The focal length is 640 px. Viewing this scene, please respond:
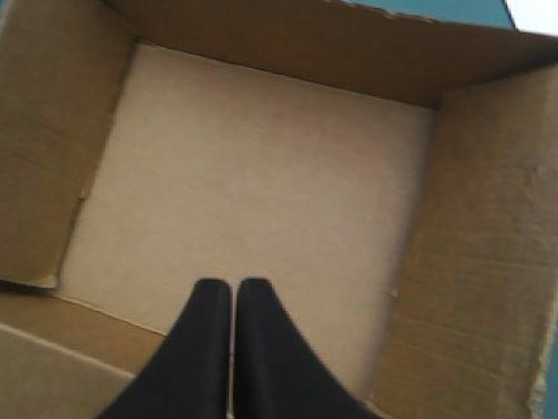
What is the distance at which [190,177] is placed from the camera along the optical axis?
0.41m

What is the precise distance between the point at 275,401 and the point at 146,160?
1.130ft

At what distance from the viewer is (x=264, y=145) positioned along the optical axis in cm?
40.1

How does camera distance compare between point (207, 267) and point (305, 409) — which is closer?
point (305, 409)

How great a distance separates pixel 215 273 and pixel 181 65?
139 mm

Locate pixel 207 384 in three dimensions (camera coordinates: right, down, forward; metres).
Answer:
(-0.009, 0.022, 0.085)

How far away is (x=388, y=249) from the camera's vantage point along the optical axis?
0.38 metres

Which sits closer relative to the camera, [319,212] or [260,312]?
[260,312]

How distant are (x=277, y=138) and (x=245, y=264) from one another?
0.265 feet

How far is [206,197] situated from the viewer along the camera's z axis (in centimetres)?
40.3

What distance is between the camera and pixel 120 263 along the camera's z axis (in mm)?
395

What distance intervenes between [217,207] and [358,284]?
0.10 metres

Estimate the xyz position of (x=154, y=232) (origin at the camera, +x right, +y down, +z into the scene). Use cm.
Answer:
(-7.8, 1.4, 39.7)

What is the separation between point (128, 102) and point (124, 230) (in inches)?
3.39

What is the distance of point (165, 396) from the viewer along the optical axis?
0.265 feet

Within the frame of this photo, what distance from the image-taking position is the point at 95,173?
1.340ft

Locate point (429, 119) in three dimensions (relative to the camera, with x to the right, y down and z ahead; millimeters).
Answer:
(91, -55, 395)

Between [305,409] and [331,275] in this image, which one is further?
[331,275]

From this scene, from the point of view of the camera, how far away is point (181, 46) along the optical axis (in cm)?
40.6

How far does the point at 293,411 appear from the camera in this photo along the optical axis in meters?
0.08
